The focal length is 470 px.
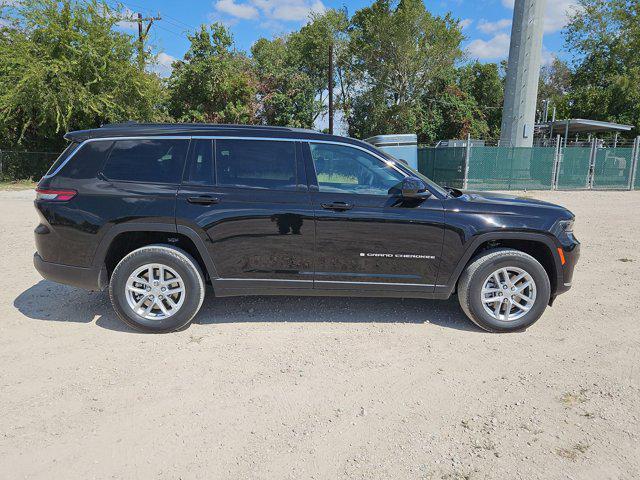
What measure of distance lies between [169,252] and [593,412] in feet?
11.6

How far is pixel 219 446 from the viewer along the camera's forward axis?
2.77 metres

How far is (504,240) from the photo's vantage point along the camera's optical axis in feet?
15.0

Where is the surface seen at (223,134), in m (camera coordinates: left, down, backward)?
(0.90, -0.98, -4.38)

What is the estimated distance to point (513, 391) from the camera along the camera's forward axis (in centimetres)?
342

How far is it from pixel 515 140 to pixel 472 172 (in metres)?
4.63

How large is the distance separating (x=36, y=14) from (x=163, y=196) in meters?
21.1

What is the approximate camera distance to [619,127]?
79.4 ft

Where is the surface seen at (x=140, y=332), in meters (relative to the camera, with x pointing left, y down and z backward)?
(1.66, 0.86, -4.36)

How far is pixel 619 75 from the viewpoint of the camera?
39.2 metres

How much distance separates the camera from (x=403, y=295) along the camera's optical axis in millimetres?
4453

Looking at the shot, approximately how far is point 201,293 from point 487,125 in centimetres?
4222

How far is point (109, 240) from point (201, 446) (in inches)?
89.3

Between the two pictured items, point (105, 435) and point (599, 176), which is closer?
point (105, 435)

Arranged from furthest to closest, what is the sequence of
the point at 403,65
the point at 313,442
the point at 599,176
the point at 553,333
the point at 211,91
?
the point at 403,65 → the point at 211,91 → the point at 599,176 → the point at 553,333 → the point at 313,442

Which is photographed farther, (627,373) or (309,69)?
(309,69)

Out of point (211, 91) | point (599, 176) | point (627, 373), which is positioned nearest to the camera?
point (627, 373)

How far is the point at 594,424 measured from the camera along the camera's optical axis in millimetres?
3025

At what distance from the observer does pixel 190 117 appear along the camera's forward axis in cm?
2888

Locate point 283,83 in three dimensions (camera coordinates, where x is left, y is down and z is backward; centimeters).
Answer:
(260, -1115, -3356)

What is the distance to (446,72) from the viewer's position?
1502 inches

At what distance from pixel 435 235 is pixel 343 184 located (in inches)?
37.9

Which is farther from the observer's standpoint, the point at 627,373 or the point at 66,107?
the point at 66,107
